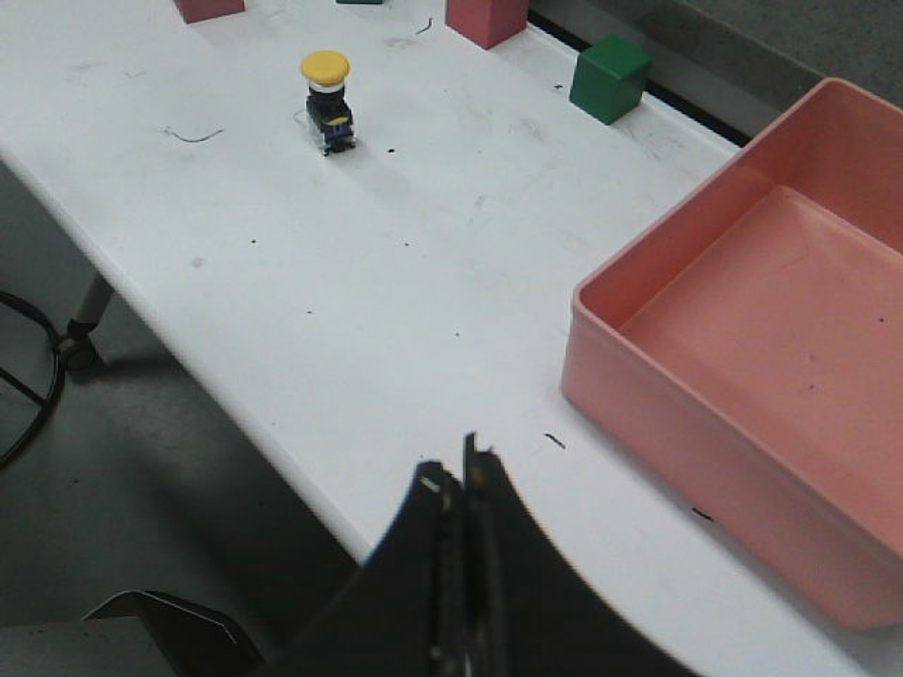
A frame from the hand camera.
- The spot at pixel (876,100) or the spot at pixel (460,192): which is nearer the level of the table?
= spot at pixel (460,192)
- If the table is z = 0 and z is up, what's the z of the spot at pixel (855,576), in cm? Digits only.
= 6.3
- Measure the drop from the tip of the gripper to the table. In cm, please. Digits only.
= 29.6
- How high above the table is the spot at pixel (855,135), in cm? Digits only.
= 7.4
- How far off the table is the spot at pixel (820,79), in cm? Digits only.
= 9.3
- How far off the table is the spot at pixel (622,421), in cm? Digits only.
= 3.1
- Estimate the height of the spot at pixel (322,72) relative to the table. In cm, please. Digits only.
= 7.4
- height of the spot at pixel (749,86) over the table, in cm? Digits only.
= 5.8
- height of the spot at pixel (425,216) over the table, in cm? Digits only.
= 0.0
